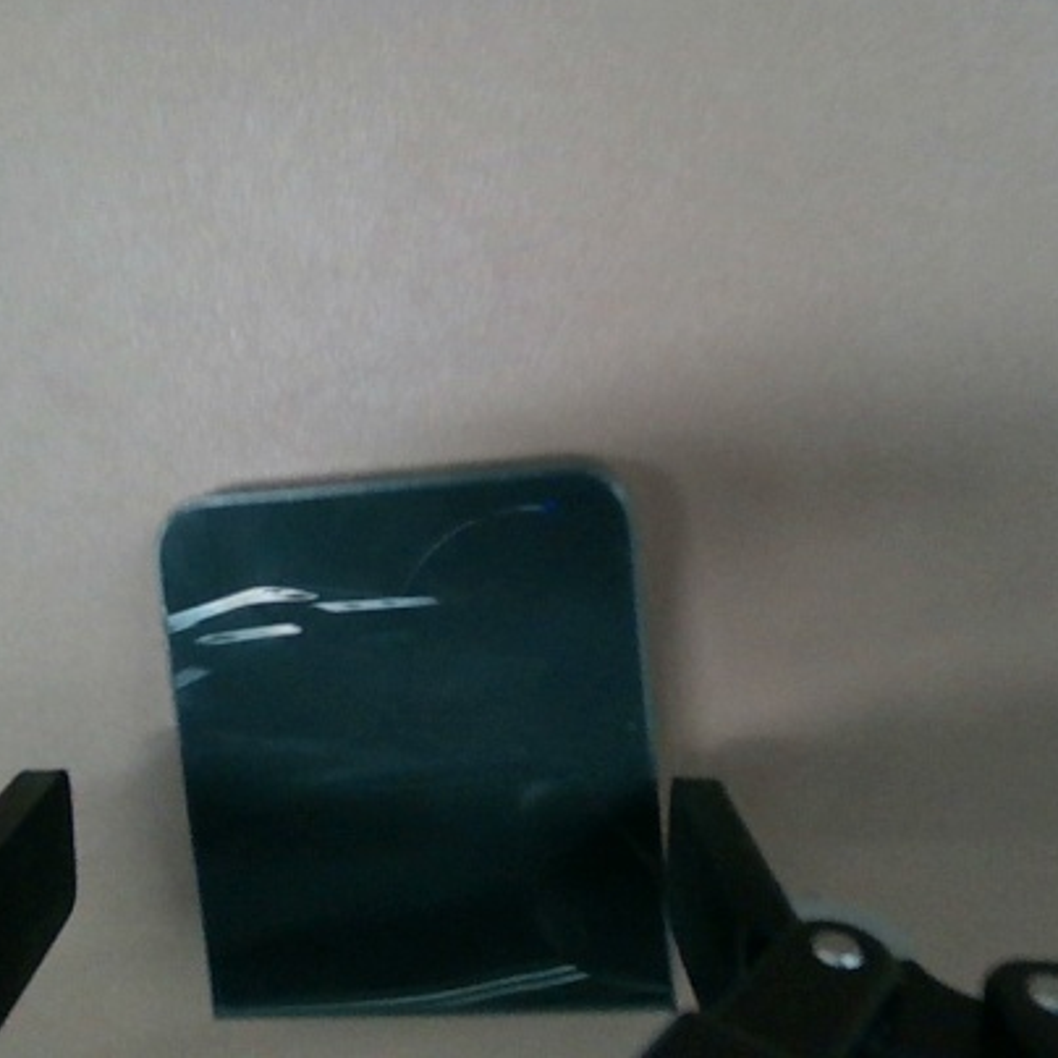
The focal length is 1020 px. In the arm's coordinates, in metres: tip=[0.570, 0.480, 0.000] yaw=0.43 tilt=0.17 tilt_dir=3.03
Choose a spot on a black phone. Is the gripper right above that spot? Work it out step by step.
Black phone: at (412, 742)
Going straight down, the gripper lands at: (379, 802)
Gap right in the picture ≈ 0.006 m
Gap up in the picture ≈ 0.011 m
Picture right, in the arm's axes = (cos(yaw), sin(yaw)) = (cos(0.43), sin(0.43)) = (0.909, 0.417)
Picture up, in the arm's axes = (-sin(yaw), cos(yaw)) = (-0.417, 0.909)
Move = gap right × picture right + gap up × picture up = 0.006 × (0.909, 0.417) + 0.011 × (-0.417, 0.909) = (0.001, 0.013) m
New position = tip + move = (0.570, 0.480) + (0.001, 0.013) = (0.571, 0.493) m
Length of the move = √(0.001² + 0.013²) = 0.013 m
Lined up (within 0.02 m)? 0.013 < 0.02, so yes
